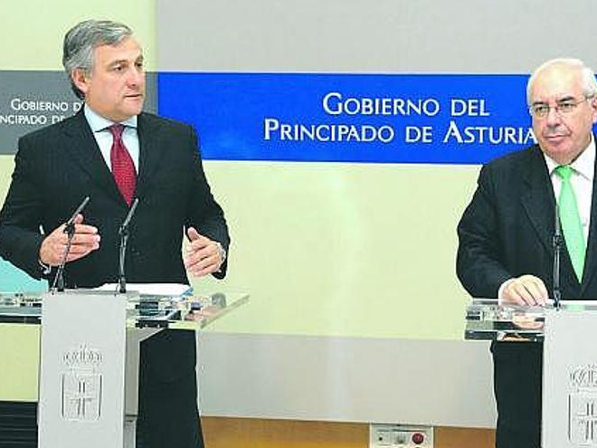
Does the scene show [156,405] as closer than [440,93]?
Yes

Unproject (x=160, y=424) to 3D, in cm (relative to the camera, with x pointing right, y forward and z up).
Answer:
(-41, 365, -60)

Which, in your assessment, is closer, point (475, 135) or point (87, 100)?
point (87, 100)

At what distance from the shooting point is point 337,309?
495cm

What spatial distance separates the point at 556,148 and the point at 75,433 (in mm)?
1569

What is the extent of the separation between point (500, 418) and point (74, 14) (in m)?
2.60

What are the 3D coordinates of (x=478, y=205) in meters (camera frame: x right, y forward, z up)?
(0.54, 3.60, 0.05)

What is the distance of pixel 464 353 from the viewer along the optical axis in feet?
16.1

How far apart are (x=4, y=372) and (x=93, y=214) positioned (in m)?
1.90

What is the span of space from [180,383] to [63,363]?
0.75 metres

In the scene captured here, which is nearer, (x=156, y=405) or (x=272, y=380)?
(x=156, y=405)

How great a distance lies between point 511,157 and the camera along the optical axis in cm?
362

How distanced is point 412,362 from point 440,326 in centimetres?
19

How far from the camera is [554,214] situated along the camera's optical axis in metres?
3.44

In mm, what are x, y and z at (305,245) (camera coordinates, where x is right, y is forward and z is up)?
(28, 4950, -89)

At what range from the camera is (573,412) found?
9.06ft

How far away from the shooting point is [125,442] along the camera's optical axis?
303 centimetres

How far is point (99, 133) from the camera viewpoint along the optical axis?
378 cm

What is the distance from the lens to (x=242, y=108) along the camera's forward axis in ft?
16.2

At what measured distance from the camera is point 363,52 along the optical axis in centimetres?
485

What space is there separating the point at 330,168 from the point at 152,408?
5.23ft
